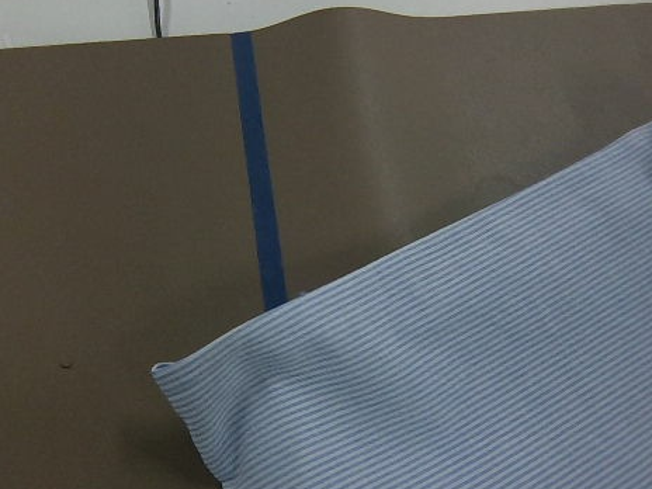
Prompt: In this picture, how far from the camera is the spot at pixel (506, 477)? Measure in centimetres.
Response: Around 24.9 cm.

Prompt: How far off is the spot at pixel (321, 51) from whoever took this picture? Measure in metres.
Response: Around 0.330 m.

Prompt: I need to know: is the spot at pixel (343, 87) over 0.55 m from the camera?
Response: No.

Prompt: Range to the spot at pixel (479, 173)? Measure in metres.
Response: Around 0.308 m.

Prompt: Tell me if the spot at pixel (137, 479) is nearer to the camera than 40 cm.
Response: Yes.

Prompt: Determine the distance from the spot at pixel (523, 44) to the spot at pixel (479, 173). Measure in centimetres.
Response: Around 8.3 cm.

